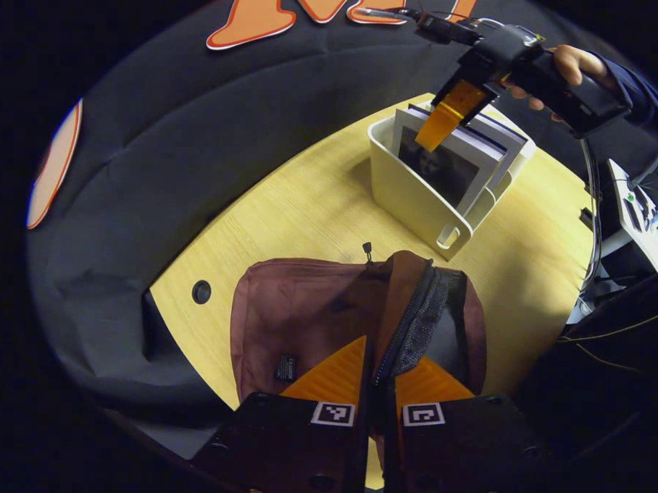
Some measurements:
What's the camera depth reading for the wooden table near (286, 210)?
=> 48.4 cm
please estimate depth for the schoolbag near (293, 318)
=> 30.7 cm
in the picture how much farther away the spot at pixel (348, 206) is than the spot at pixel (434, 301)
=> 34.7 cm
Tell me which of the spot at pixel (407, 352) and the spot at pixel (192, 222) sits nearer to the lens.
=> the spot at pixel (407, 352)
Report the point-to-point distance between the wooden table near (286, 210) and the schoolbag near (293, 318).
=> 26.9 cm
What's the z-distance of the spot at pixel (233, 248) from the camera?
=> 46.5 cm
